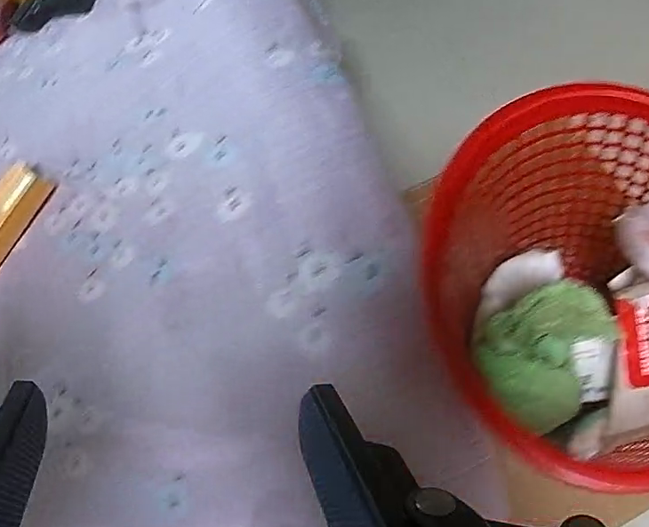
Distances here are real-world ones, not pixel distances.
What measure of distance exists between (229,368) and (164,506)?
0.260 feet

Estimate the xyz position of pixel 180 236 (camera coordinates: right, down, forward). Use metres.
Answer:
(-0.088, -0.016, 0.325)

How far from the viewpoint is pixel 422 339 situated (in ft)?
0.840

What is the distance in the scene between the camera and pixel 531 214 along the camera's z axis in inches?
13.10

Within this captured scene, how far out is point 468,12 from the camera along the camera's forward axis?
56.21 inches

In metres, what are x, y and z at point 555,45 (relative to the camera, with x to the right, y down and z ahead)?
(0.657, -0.558, 1.300)

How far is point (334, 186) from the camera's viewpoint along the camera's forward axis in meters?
0.310

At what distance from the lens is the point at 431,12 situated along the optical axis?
1.458 m

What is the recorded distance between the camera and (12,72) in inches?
19.29

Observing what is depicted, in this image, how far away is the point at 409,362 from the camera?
252 millimetres

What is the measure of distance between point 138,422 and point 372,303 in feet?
0.456

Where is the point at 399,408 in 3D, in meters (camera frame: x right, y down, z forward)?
(0.036, 0.065, 0.243)

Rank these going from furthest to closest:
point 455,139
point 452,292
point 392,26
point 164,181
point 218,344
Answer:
point 392,26 → point 455,139 → point 164,181 → point 218,344 → point 452,292

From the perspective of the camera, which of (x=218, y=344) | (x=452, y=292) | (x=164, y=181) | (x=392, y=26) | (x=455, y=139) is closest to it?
(x=452, y=292)

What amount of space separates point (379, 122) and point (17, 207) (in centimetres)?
108.2

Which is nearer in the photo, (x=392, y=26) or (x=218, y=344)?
(x=218, y=344)

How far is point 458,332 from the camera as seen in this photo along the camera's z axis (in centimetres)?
23.9

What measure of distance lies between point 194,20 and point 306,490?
1.259 ft

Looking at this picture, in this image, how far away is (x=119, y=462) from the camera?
264 mm

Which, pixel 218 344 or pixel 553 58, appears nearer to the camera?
pixel 218 344

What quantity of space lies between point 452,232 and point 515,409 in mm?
105

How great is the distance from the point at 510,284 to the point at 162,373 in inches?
8.91

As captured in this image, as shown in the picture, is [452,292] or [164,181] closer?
[452,292]
